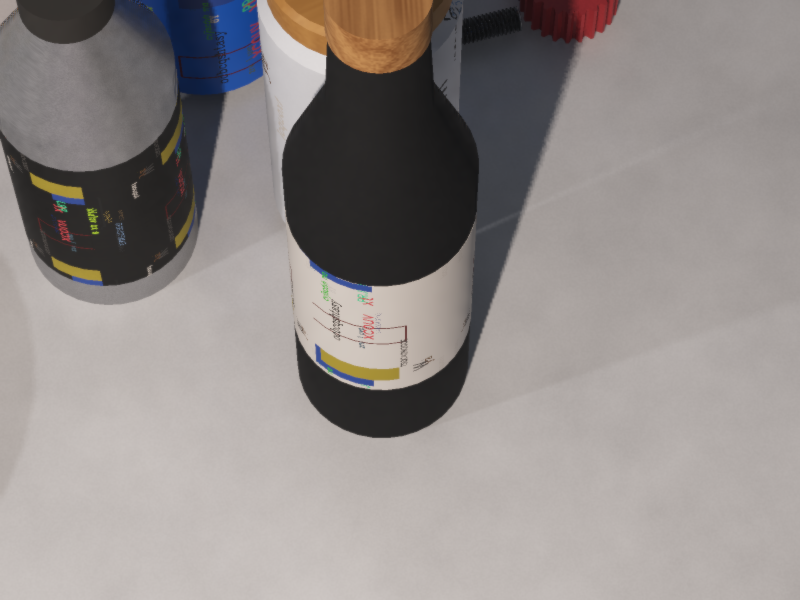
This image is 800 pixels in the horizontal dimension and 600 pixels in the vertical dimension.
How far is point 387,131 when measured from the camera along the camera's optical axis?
732mm

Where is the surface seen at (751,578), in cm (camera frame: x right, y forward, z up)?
(11.9, 86.6, -9.4)

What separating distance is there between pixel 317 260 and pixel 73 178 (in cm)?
9.6

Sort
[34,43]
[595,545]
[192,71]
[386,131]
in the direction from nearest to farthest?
1. [386,131]
2. [34,43]
3. [595,545]
4. [192,71]

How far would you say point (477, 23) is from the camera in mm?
952

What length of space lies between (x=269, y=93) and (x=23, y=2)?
0.335ft

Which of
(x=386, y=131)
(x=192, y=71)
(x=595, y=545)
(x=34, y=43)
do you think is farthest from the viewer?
(x=192, y=71)

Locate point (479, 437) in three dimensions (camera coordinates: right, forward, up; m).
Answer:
(0.028, 0.889, -0.048)

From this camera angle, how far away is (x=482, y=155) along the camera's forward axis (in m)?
0.940

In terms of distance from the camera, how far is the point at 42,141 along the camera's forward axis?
2.670 feet

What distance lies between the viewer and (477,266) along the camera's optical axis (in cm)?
92.0

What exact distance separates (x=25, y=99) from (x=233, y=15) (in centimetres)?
11.8

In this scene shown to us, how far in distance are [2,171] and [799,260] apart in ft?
0.953

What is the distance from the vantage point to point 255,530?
87.4cm

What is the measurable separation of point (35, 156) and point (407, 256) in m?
0.135

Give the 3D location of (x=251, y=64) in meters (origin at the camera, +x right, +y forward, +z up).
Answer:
(-0.054, 0.937, 0.086)

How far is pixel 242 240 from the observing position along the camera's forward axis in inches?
36.39

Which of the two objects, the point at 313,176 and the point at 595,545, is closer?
the point at 313,176

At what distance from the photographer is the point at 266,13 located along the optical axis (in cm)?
81.2

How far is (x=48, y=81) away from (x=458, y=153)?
0.135 metres

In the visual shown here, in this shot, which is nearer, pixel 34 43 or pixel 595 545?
pixel 34 43

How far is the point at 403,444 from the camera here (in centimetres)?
88.8
